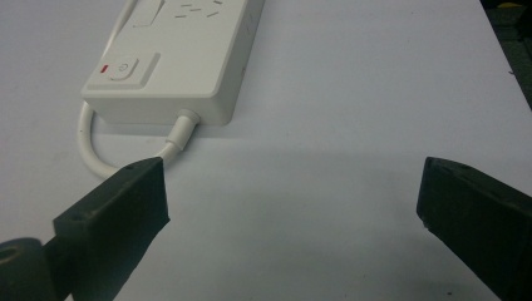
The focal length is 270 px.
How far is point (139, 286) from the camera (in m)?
0.116
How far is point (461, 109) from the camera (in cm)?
13.7
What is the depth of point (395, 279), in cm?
10.3
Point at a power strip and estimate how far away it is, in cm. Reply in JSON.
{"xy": [178, 53], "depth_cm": 16.1}
